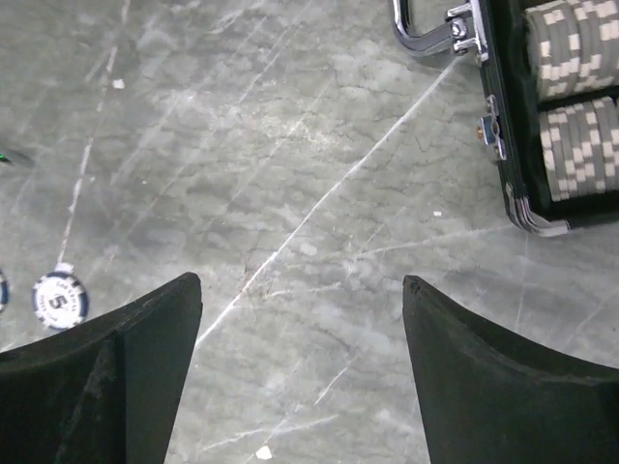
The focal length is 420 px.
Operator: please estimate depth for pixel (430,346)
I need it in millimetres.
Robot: 110 millimetres
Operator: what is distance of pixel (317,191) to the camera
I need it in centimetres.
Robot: 23.6 centimetres
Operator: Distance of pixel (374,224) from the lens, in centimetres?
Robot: 23.2 centimetres
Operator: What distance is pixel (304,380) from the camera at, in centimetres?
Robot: 25.2 centimetres
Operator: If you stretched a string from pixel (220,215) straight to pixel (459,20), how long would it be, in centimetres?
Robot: 16.0 centimetres
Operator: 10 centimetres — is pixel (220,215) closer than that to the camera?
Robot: no
